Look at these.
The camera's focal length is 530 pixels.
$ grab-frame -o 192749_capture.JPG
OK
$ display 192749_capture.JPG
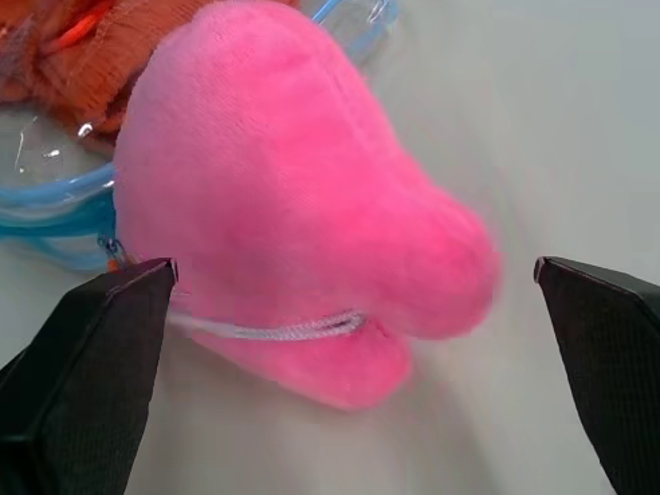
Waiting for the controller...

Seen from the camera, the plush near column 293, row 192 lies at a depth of 10.2 centimetres.
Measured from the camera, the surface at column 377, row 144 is 10.6 centimetres away.
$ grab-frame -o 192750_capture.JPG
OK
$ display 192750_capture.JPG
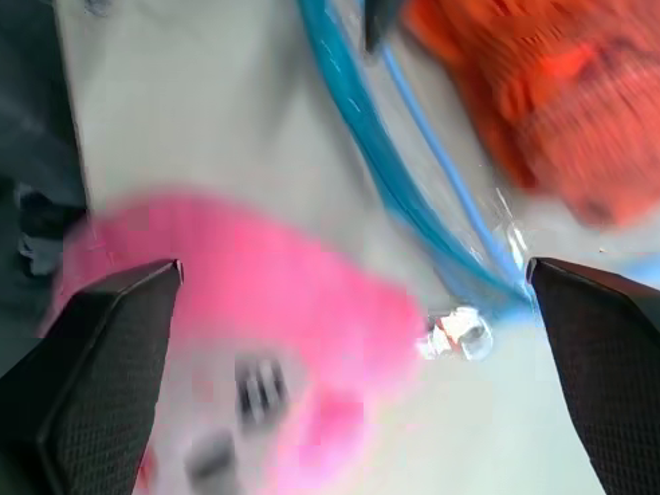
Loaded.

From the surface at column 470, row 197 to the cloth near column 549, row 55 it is 5.9 centimetres.
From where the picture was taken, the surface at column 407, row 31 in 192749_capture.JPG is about 24.2 centimetres away.
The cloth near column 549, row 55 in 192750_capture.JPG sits 18.8 centimetres from the camera.
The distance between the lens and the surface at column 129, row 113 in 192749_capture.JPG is 11.5 centimetres.
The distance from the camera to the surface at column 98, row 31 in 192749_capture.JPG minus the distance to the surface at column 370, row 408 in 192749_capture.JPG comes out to 3.3 centimetres.
